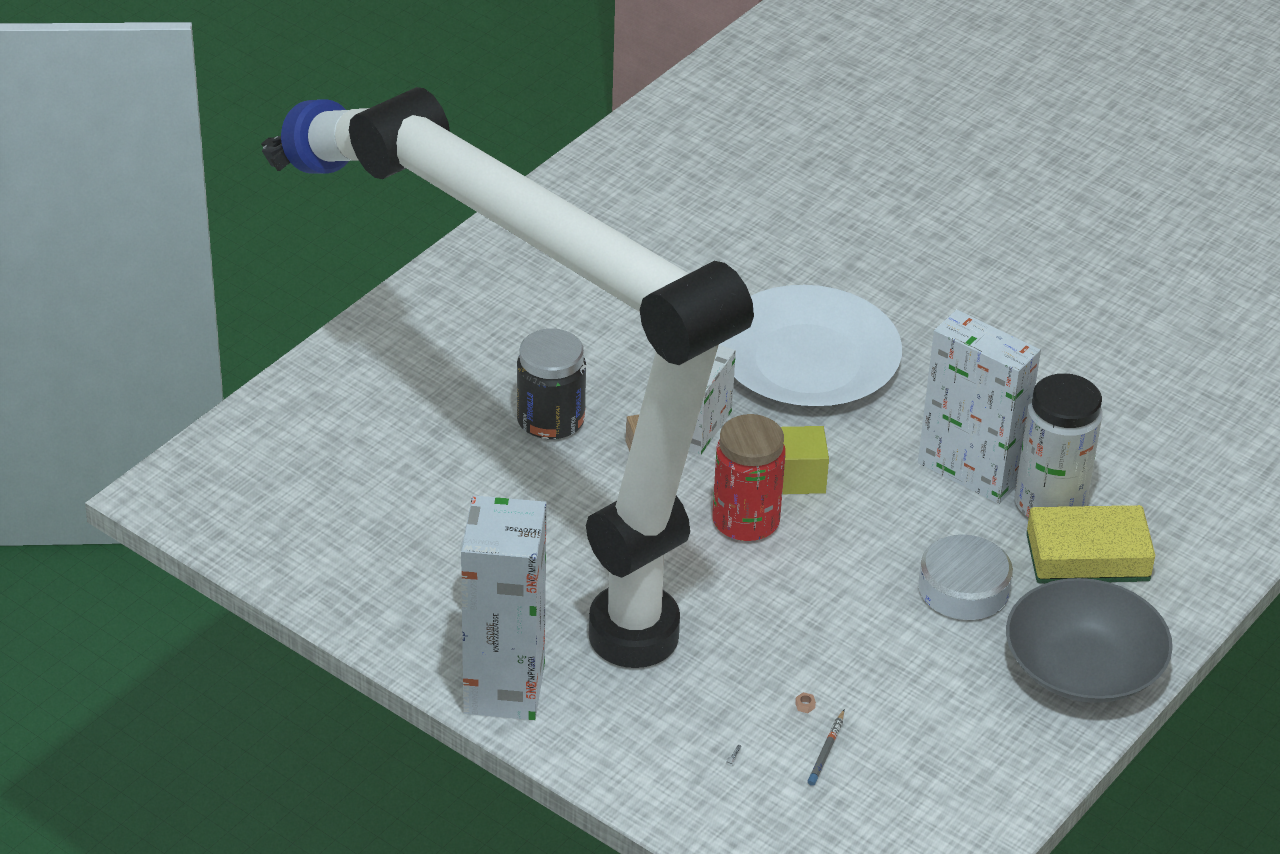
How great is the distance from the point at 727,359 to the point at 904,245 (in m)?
0.35

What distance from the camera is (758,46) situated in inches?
137.35

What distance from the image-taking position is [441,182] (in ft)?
8.82

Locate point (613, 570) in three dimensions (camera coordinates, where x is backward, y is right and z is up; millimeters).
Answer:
(-2696, -23, -126)

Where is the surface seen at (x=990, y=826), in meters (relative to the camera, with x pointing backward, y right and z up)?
(-2.640, 0.302, -0.344)

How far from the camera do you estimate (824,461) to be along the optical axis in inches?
114.71

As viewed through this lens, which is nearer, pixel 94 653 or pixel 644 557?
pixel 644 557

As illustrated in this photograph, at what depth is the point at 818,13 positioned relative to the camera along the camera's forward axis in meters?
3.54

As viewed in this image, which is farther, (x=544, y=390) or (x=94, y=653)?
(x=94, y=653)

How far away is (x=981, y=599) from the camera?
2801 mm

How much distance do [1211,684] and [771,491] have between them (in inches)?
42.92

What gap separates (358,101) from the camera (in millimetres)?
4573

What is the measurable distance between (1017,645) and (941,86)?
2.916 ft

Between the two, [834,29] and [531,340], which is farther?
[834,29]

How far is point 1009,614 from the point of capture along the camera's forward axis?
9.108 feet

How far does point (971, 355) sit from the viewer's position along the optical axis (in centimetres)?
285.1

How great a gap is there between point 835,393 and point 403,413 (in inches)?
16.84
